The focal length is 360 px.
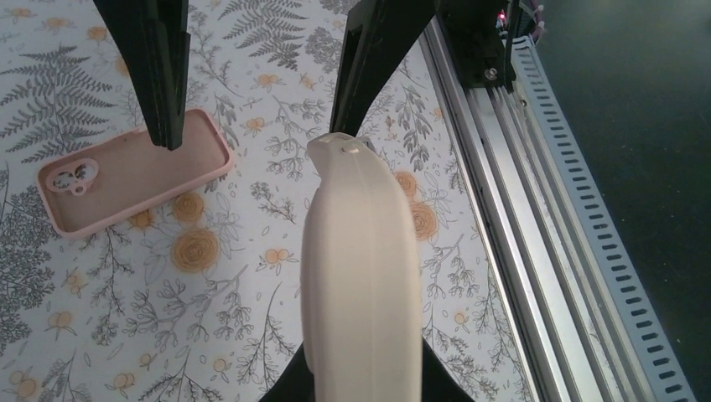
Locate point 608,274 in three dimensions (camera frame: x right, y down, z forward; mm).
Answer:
(250, 74, 357)

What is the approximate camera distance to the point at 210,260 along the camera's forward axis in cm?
30.9

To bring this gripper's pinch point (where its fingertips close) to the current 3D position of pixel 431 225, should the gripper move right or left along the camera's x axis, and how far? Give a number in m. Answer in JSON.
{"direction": "right", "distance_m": 0.071}

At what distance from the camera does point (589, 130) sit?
16.81 inches

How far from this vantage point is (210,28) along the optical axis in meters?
0.405

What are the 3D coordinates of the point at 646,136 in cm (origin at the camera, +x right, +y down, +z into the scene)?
(35.2, -7.8, 43.7)

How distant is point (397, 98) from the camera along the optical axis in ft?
1.336

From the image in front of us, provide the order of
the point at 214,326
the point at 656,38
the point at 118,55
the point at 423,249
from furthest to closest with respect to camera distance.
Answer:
the point at 656,38
the point at 118,55
the point at 423,249
the point at 214,326

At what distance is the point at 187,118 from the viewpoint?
35.4 cm

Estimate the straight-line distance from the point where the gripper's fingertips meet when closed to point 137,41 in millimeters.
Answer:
116

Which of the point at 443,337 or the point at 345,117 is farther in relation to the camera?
the point at 443,337

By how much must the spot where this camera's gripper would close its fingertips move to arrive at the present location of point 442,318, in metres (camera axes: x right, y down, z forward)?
(0.074, 0.070, 0.225)

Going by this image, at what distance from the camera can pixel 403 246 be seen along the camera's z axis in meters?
0.064

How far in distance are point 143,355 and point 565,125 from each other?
0.482 m

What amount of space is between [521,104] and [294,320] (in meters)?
0.345

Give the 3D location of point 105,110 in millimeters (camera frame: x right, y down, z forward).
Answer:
(-243, -86, 347)

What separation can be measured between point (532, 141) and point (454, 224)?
14.5 cm

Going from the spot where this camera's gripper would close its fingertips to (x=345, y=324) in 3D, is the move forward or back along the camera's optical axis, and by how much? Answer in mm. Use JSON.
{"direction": "back", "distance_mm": 37}

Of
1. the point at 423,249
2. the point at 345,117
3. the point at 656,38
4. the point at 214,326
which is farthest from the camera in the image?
the point at 656,38

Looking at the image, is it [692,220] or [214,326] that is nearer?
[214,326]

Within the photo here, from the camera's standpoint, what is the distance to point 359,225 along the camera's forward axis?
65 mm

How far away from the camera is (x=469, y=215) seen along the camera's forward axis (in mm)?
364

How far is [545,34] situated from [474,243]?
324 millimetres

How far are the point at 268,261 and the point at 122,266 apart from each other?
4.63 inches

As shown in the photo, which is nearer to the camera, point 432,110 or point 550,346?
point 550,346

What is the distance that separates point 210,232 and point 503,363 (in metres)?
0.280

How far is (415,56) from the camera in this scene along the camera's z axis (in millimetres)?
436
